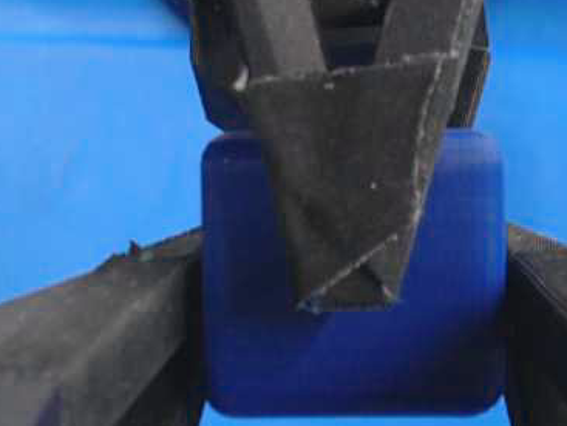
For this photo, is the block seen at (351, 360) or the spot at (30, 138) closer to the camera? Answer in a sentence. Out of the block seen at (351, 360) and the spot at (30, 138), closest to the camera is the block seen at (351, 360).
